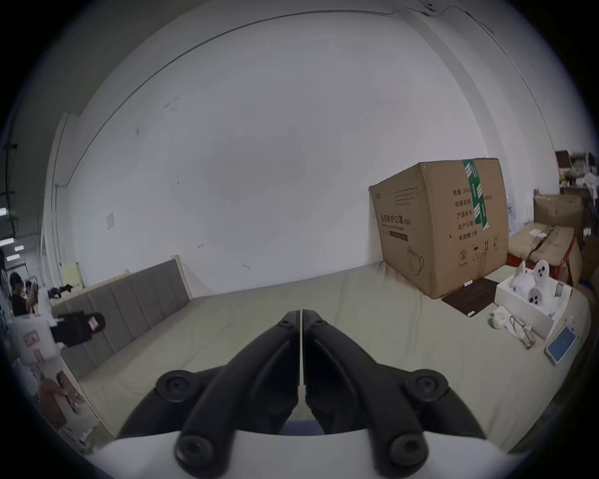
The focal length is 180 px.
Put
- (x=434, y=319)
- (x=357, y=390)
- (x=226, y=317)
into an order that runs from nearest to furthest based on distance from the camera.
(x=357, y=390)
(x=434, y=319)
(x=226, y=317)

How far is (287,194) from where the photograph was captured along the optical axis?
1.110 m

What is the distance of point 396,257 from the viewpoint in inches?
33.92

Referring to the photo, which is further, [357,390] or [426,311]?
[426,311]

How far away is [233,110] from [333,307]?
4.796 feet

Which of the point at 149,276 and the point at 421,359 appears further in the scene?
the point at 149,276

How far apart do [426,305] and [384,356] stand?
28.3cm

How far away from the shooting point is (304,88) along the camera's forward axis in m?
0.991

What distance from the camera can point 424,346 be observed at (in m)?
0.335

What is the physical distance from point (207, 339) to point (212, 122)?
1.440m

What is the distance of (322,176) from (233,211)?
0.641 m

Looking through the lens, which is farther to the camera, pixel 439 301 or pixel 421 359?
pixel 439 301

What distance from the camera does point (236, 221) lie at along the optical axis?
3.798 feet

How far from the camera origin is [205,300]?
1.145 meters

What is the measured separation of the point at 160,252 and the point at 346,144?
5.591 ft

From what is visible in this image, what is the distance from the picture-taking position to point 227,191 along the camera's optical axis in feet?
3.722

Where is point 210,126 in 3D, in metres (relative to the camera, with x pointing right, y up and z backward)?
(-0.685, 0.880, -1.076)

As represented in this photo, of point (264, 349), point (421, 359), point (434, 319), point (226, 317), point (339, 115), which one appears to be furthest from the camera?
point (339, 115)

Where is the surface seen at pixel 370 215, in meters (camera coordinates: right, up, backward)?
(0.466, 0.160, -1.089)

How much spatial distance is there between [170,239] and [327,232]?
1.249 metres

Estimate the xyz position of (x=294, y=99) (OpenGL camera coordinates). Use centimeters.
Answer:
(-3.4, 101.1, -101.1)

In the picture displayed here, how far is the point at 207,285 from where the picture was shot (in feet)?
4.062

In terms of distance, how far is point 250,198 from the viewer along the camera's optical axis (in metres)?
1.130
